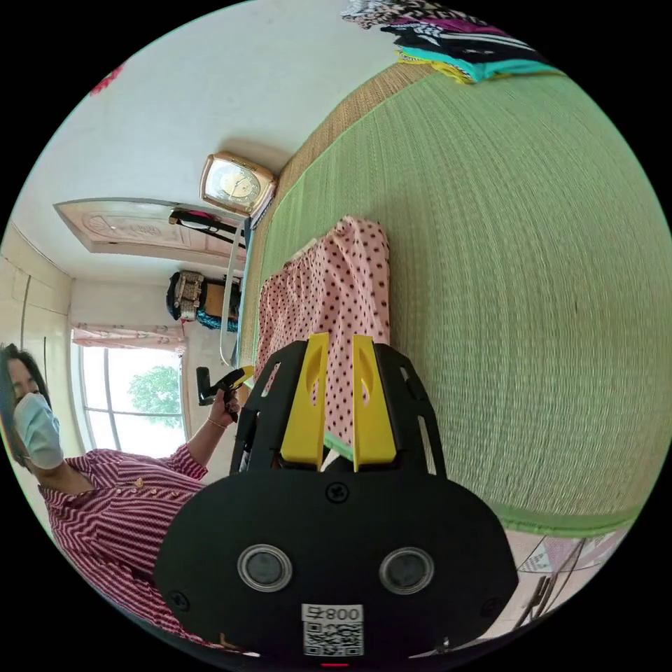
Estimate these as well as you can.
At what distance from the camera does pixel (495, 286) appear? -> 149 millimetres.
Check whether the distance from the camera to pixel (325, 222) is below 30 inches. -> Yes.
